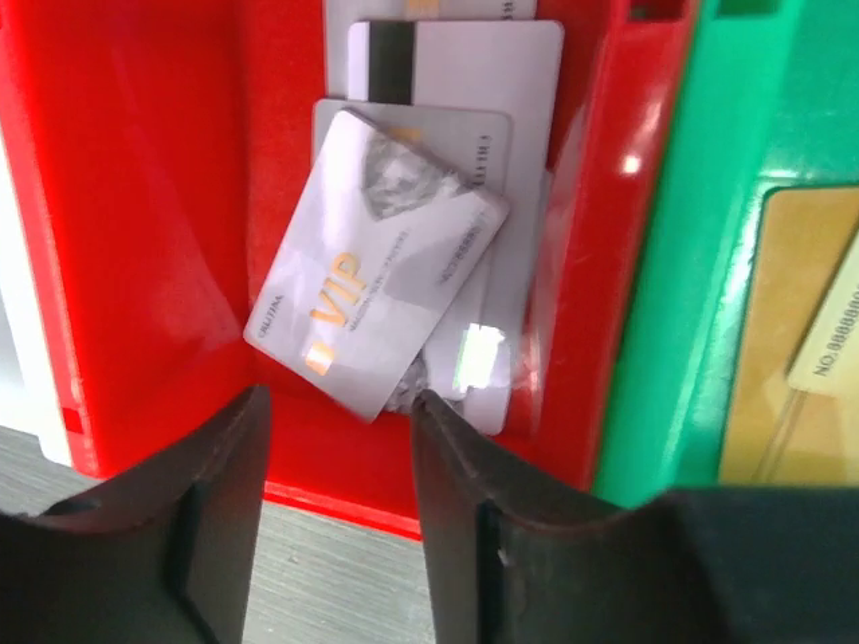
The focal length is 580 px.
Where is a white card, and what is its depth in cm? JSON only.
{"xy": [471, 66], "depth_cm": 14.5}
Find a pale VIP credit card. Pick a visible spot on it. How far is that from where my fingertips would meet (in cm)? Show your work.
Where the fingertips would meet: at (336, 399), depth ~ 14.9 cm
Pale VIP credit card: at (392, 227), depth ~ 16.7 cm
Ahead = object depth - fingertip depth = 16.7 - 14.9 = 1.8 cm
Right of the fingertips ~ 1.6 cm
Down from the fingertips ~ -4.7 cm
Total distance = sqrt(ahead**2 + right**2 + down**2) = sqrt(1.8**2 + 1.6**2 + (-4.7)**2) = 5.3 cm
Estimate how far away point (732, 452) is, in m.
0.160
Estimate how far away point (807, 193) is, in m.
0.133
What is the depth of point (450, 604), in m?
0.089
